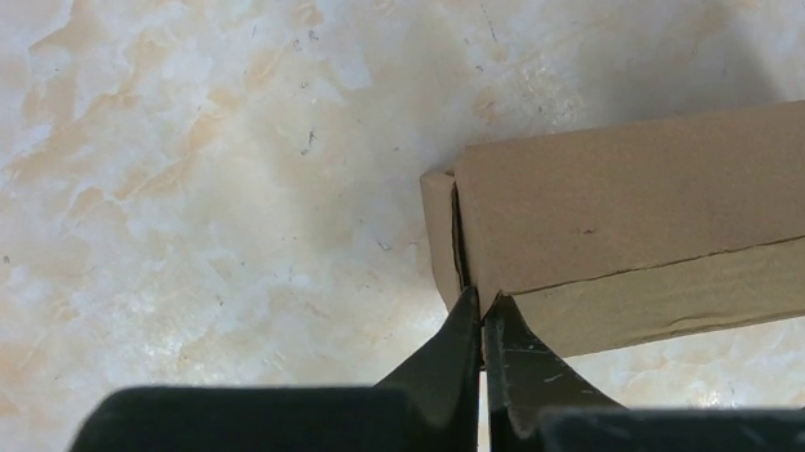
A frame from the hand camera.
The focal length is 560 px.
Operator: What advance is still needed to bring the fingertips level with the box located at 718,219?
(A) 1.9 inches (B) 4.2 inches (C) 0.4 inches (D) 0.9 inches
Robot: (C)
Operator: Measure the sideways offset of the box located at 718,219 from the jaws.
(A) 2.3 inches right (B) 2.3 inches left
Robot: (A)
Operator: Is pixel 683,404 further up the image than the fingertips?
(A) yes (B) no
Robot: (B)
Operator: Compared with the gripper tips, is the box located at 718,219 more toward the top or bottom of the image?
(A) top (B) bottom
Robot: (A)
